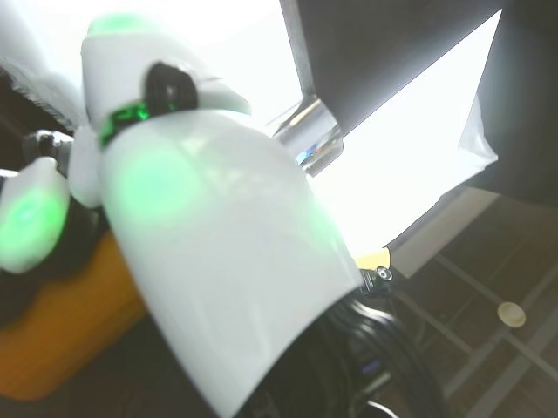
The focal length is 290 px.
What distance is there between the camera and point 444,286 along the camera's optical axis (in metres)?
2.182

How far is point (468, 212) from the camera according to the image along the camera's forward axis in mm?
1916

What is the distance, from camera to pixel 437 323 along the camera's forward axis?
6.905 ft

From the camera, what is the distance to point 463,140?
23.50 inches

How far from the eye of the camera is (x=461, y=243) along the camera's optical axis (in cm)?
219.6

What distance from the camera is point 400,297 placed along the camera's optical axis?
228.5 centimetres

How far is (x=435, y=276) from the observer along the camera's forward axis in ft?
7.306

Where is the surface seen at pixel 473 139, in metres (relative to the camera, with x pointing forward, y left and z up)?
(0.616, -0.400, 0.207)

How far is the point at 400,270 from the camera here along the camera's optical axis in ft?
6.415

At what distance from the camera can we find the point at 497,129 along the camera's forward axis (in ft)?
1.999

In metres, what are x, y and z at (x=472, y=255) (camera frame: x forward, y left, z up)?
(2.146, -1.372, -0.159)
